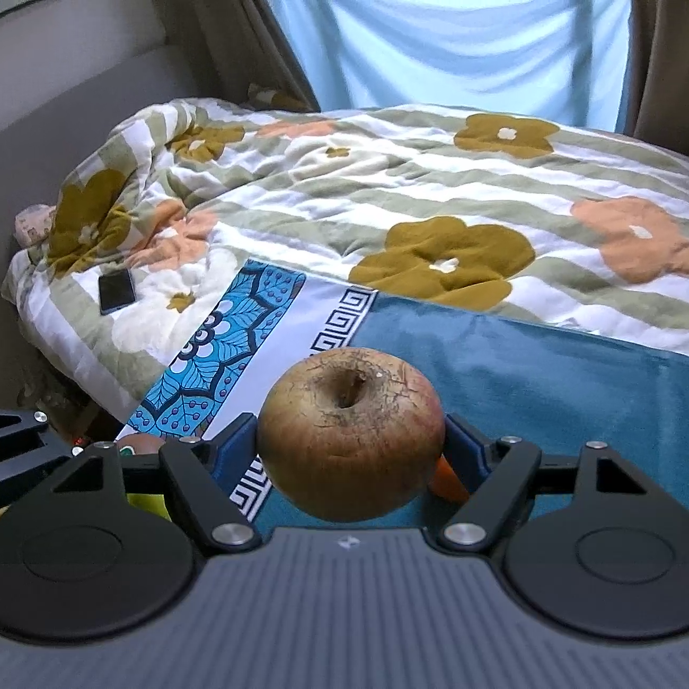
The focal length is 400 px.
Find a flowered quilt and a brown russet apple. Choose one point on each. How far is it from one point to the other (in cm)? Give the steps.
Flowered quilt: at (526, 219), depth ~ 64.3 cm
Brown russet apple: at (352, 424), depth ~ 11.3 cm
Gap in the image plane ~ 39.0 cm
Depth gap = 64.3 - 11.3 = 53.0 cm
Total distance = sqrt(gap in the image plane**2 + depth gap**2) = sqrt(39.0**2 + 53.0**2) = 65.8 cm
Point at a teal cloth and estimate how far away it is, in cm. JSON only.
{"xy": [499, 386], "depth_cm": 24.1}
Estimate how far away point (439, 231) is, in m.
0.659
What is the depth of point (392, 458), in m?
0.109
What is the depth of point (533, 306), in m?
0.506
